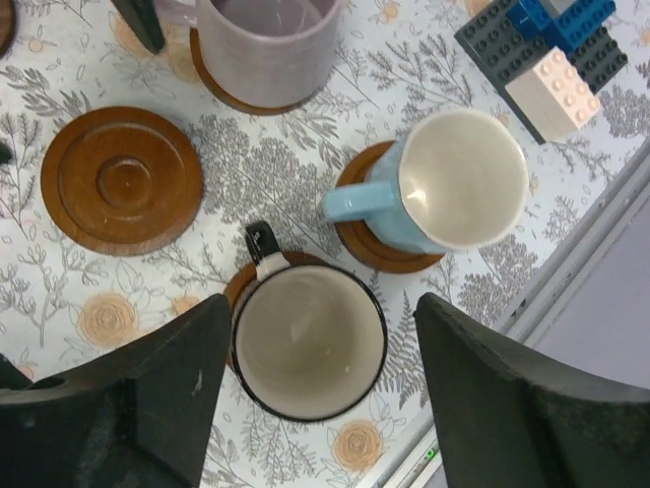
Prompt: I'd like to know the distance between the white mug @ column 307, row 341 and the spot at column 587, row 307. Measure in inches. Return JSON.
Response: {"estimate_in": 11.1}

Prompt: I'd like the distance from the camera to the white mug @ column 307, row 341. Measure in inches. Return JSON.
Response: {"estimate_in": 12.8}

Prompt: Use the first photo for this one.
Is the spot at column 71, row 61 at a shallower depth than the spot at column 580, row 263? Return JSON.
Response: {"estimate": true}

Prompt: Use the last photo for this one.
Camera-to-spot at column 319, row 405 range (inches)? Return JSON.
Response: {"estimate_in": 9.8}

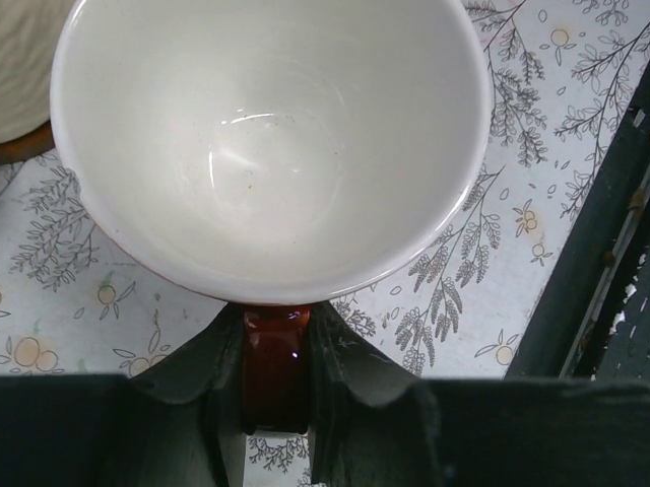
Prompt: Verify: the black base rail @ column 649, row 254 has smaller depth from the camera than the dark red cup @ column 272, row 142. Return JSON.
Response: {"estimate": false}

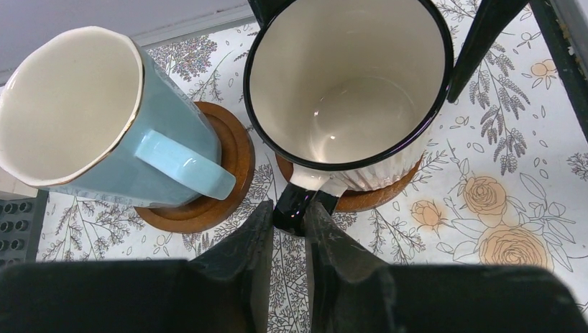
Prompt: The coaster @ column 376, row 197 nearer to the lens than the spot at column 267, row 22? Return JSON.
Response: {"estimate": false}

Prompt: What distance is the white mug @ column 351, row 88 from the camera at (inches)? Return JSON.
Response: {"estimate_in": 7.9}

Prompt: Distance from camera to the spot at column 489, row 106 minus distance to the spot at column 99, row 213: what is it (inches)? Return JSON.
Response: {"estimate_in": -1.9}

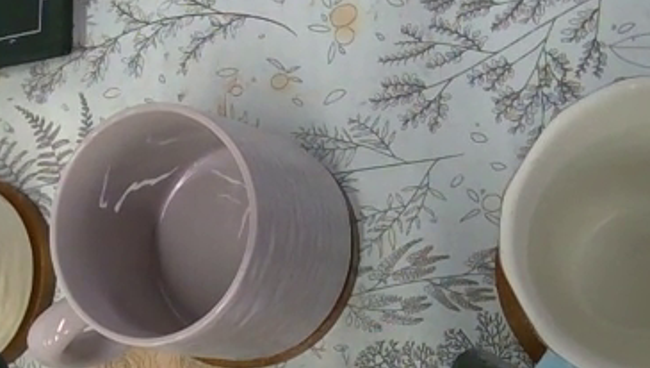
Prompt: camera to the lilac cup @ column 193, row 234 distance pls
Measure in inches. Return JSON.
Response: {"estimate_in": 14.6}

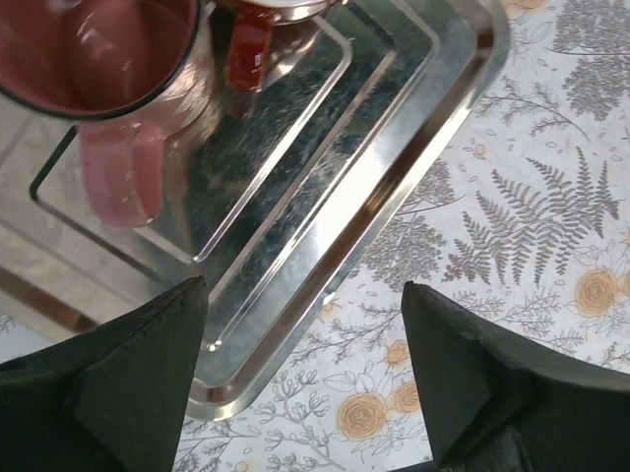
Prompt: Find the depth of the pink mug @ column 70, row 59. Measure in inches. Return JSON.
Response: {"estimate_in": 9.3}

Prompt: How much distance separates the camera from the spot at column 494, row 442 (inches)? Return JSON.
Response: {"estimate_in": 3.1}

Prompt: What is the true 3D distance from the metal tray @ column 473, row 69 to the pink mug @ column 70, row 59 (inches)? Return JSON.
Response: {"estimate_in": 10.0}

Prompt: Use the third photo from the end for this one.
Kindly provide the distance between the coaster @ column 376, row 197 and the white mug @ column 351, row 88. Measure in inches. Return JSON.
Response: {"estimate_in": 3.0}

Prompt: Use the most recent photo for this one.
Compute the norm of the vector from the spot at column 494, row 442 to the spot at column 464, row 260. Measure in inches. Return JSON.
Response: {"estimate_in": 10.0}

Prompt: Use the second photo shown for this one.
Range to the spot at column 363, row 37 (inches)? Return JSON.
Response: {"estimate_in": 5.4}

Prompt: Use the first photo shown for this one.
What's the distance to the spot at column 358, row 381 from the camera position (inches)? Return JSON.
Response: {"estimate_in": 10.1}

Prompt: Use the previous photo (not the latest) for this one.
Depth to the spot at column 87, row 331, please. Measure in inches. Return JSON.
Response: {"estimate_in": 11.9}

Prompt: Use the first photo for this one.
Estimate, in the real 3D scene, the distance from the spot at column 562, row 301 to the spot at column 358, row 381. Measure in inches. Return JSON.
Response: {"estimate_in": 11.0}

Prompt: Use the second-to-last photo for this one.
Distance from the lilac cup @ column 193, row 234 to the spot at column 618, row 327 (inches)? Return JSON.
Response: {"estimate_in": 7.5}

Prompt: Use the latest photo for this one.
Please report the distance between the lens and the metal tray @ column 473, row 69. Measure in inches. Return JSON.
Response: {"estimate_in": 11.5}

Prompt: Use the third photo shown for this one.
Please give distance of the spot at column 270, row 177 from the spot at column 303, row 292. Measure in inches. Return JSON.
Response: {"estimate_in": 3.5}

